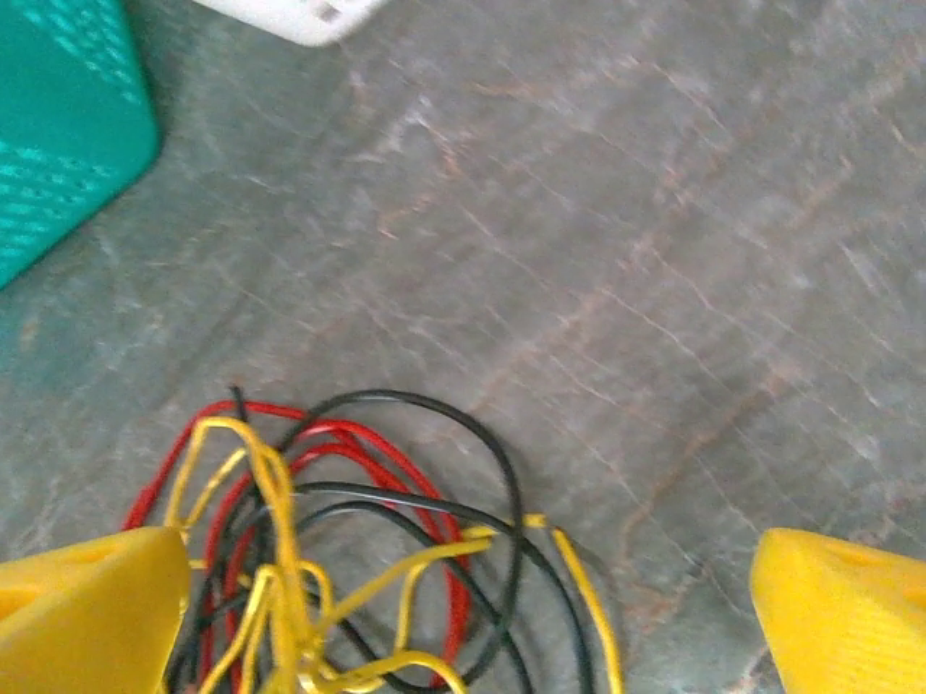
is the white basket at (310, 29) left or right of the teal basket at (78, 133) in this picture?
Right.
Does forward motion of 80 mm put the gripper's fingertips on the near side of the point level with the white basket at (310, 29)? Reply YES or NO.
YES.
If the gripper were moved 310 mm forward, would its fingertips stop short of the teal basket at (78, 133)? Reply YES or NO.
NO.
